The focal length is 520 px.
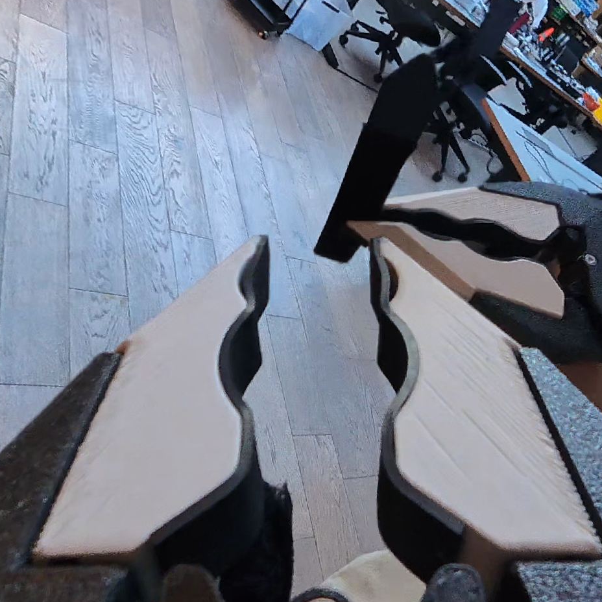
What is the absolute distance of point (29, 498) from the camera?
7.1 centimetres

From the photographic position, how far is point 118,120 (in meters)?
1.99

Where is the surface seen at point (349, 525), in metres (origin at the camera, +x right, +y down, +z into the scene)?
(0.158, 0.693, 1.625)

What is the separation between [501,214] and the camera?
0.774 ft

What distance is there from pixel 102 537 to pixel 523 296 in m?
0.20

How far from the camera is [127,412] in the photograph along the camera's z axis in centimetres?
8.3

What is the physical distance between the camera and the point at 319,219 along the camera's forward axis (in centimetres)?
243.3

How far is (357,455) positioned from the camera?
179.1cm

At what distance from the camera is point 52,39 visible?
2.02 meters

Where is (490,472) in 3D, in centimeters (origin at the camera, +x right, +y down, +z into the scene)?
(2.6, 2.4, 7.1)

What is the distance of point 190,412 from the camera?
82 millimetres

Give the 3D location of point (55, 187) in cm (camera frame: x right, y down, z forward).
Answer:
(-75.5, -35.4, 165.9)

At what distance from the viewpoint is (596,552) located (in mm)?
62
